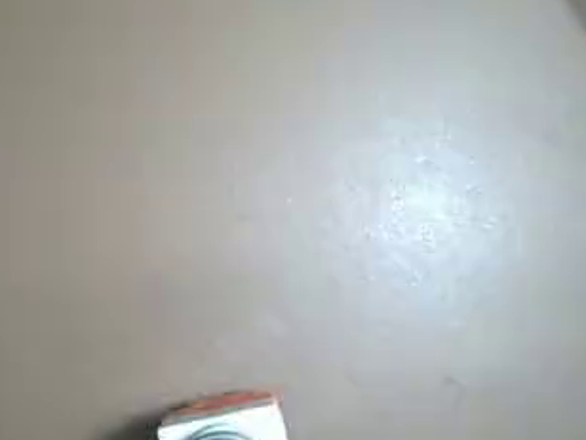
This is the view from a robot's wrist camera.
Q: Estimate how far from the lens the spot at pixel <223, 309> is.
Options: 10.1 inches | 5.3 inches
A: 10.1 inches
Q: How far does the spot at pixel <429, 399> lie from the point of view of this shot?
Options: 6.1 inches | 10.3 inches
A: 10.3 inches
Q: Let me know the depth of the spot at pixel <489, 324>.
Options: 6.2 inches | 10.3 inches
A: 10.3 inches
